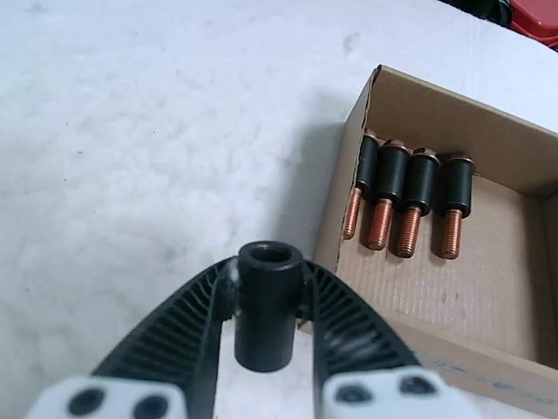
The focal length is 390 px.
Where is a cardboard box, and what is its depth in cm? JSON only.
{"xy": [453, 113], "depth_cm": 23.4}
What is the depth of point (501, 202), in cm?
26.8
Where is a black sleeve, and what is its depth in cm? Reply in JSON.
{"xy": [268, 306], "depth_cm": 12.3}
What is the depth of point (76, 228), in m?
0.201
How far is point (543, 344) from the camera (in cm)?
22.7
